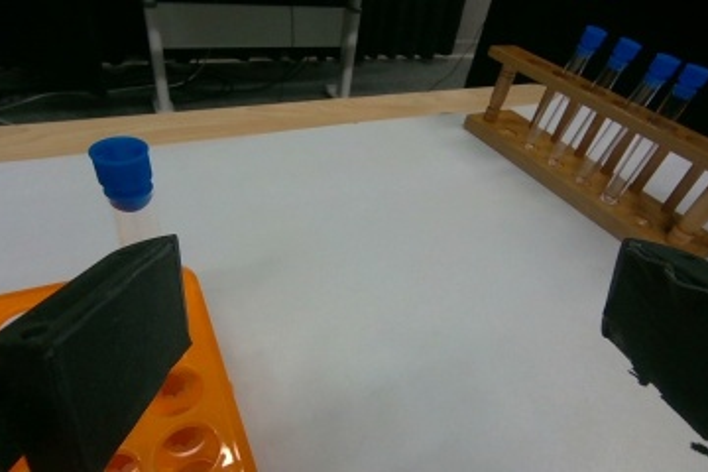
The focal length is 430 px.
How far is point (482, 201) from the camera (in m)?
0.355
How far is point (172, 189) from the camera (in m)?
0.308
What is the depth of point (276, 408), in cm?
19.8
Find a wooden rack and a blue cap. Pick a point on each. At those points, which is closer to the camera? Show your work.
Wooden rack: at (644, 219), depth ≈ 34.6 cm
Blue cap: at (118, 152), depth ≈ 12.8 cm
Comparison: 12.8 < 34.6
Answer: blue cap
